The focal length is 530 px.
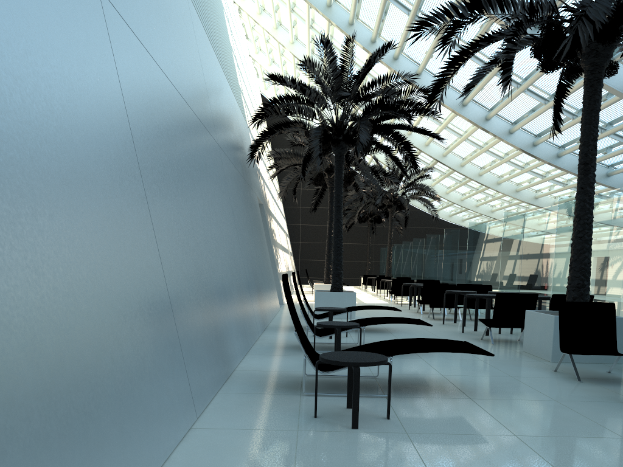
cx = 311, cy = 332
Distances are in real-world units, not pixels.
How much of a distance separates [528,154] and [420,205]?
59.4ft

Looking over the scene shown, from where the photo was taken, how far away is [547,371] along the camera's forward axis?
6618 mm

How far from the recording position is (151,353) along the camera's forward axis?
343 centimetres

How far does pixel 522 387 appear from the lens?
5703 mm

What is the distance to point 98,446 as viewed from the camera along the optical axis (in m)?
2.44

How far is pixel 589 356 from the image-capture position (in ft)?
24.0

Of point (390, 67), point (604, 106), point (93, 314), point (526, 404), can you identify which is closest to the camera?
point (93, 314)

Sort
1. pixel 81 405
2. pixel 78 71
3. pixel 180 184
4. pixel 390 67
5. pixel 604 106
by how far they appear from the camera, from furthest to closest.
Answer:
pixel 390 67 → pixel 604 106 → pixel 180 184 → pixel 78 71 → pixel 81 405

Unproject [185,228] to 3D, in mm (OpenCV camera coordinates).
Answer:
(-1215, -999, 5131)

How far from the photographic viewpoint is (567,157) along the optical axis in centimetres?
1875

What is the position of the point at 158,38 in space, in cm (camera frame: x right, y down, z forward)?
(-162, -311, 562)

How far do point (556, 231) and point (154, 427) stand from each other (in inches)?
355

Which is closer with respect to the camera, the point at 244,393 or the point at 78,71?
the point at 78,71

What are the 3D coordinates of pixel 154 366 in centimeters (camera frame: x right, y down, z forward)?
(-102, 22, 343)

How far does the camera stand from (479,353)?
5026 millimetres

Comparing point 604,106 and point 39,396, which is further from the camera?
point 604,106

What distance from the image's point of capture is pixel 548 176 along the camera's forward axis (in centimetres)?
2186

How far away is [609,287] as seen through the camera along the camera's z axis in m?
8.98

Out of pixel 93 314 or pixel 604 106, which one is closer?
pixel 93 314

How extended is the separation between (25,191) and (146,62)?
324cm

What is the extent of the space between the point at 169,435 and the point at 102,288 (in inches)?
43.9

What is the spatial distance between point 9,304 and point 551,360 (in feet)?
22.9

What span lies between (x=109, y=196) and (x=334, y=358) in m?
1.99
